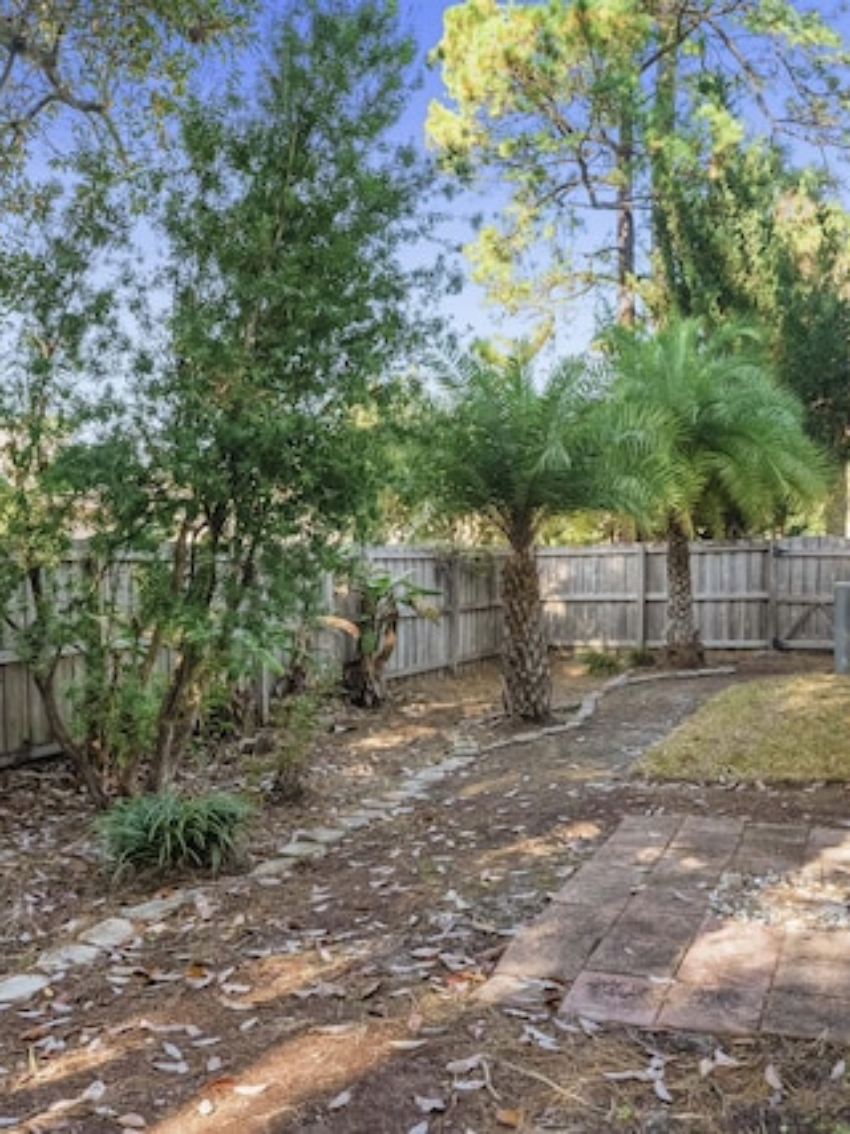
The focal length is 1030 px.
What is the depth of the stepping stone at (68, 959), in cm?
385.7
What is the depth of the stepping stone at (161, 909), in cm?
442.2
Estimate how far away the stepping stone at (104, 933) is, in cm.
410.9
